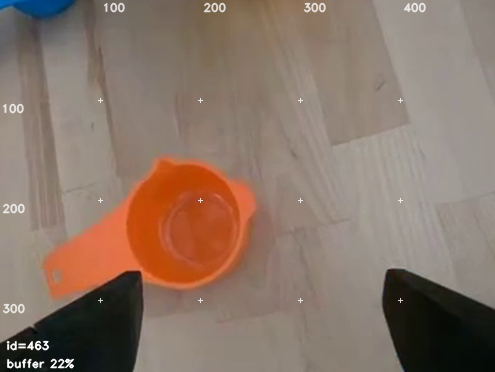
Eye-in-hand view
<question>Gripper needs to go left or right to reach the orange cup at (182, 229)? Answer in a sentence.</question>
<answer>Horizontally, the orange cup at (182, 229) is offset from the gripper to the left.</answer>
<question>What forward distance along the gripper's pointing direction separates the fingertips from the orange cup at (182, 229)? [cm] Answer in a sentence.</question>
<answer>Ignoring sideways offset, the orange cup at (182, 229) is ahead of the fingertips along the approach axis by 17.0 cm.</answer>
